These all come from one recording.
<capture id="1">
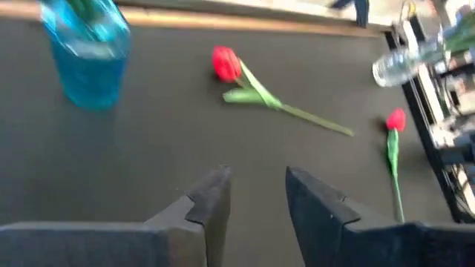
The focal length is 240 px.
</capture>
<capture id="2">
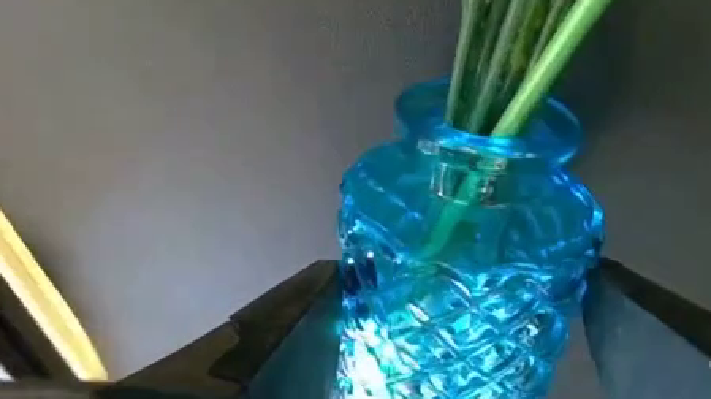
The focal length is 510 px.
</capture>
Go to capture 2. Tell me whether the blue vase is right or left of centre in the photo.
right

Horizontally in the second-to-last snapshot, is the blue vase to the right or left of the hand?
left

